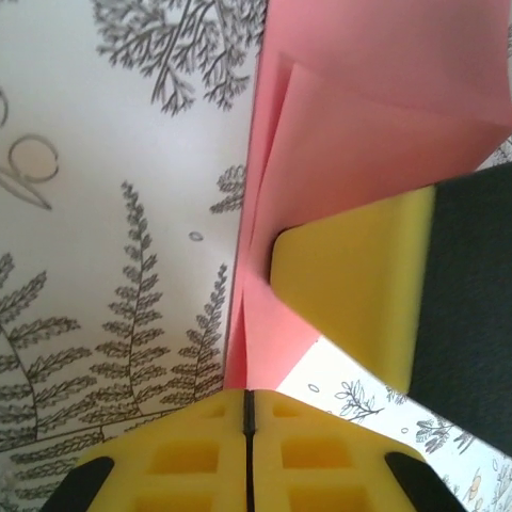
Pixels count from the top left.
The paper at (x=366, y=118) is located 3.2 inches from the end effector's fingertips.
